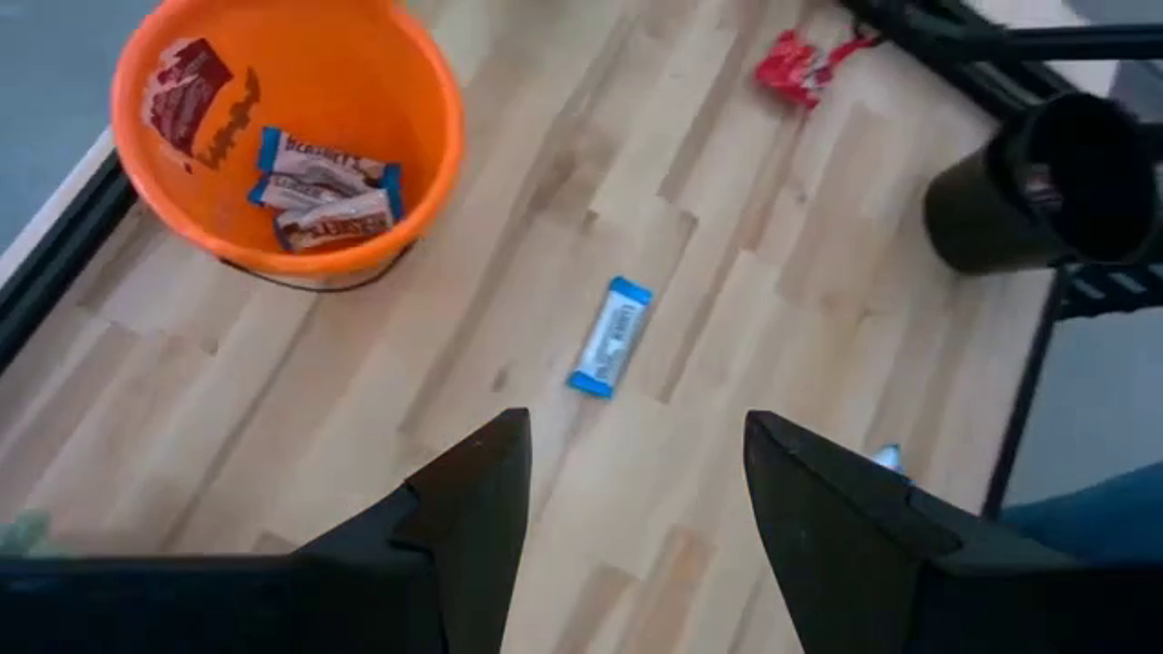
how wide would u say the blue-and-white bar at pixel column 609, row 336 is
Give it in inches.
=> 1.5 in.
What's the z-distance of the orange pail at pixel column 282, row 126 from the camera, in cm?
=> 39.8 cm.
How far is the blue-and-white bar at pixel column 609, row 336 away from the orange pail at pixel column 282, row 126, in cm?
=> 27.4 cm.
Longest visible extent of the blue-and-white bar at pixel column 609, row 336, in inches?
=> 3.8 in.
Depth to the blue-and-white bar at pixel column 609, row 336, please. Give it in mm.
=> 458 mm.
